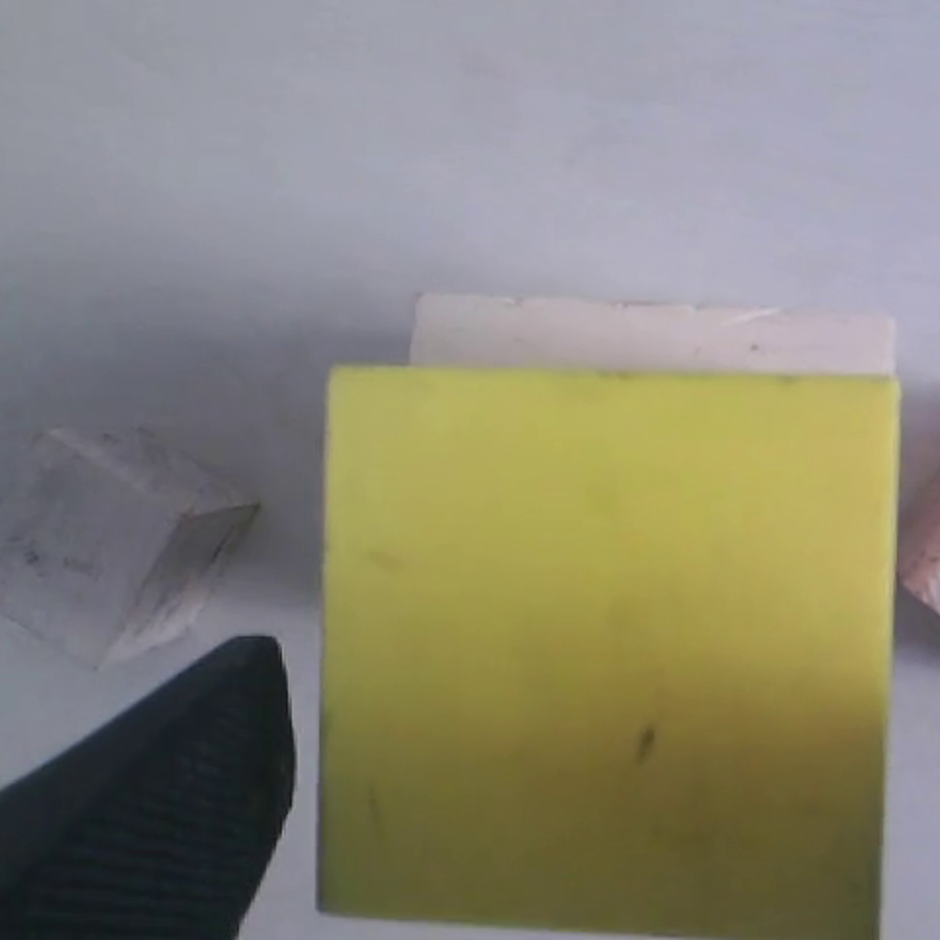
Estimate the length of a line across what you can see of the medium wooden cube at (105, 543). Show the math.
Actual size ≈ 5.2 cm
Edge pixels: (49, 639), (164, 445)
Size in pixels = √((164 - 49)² + (639 - 445)²) = 226 px
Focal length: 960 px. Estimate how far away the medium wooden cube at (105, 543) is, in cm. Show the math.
Distance = focal length × actual size / size in pixels = 960 × 5.2 / 226 = 22.1 cm
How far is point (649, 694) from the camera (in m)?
0.100
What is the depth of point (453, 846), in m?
0.101
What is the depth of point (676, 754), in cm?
10.0
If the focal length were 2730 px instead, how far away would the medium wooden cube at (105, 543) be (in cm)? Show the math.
Distance = focal length × actual size / size in pixels = 2730 × 5.2 / 226 = 62.8 cm
